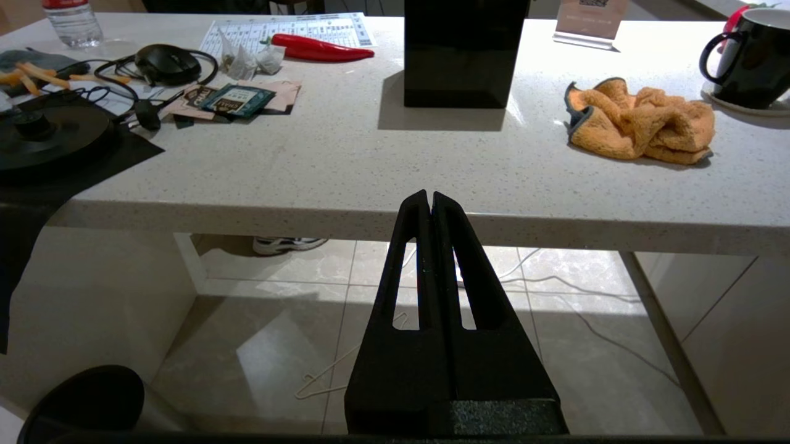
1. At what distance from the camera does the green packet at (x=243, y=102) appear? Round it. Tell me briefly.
That's 50 centimetres.
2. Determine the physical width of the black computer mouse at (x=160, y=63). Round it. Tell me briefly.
Around 10 centimetres across.
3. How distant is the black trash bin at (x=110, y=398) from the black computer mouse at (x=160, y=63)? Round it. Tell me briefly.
It comes to 73 centimetres.
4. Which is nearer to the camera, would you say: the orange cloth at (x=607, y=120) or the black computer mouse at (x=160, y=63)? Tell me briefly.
The orange cloth, it seems.
